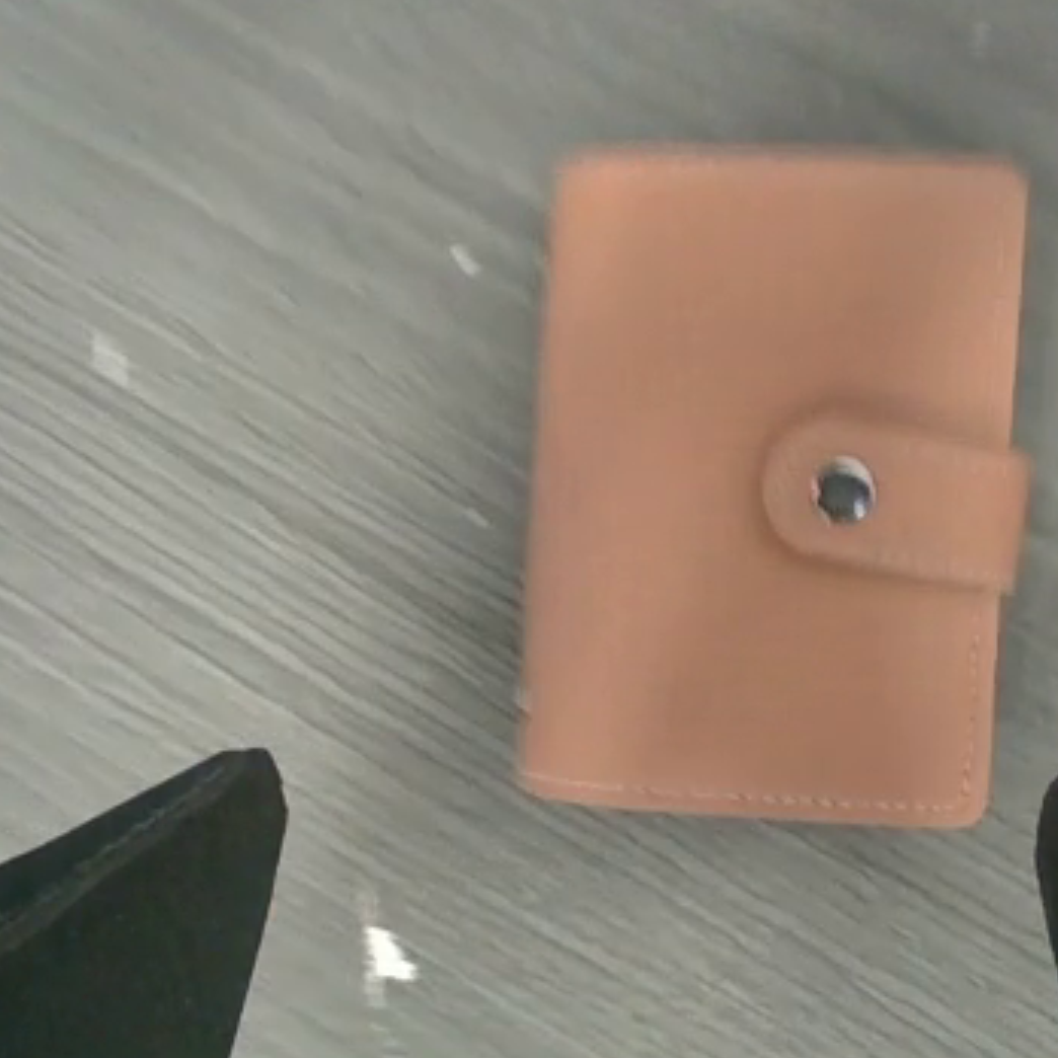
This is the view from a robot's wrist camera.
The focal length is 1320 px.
Is the card holder's width under 4.9 inches? Reply YES or NO. -> YES
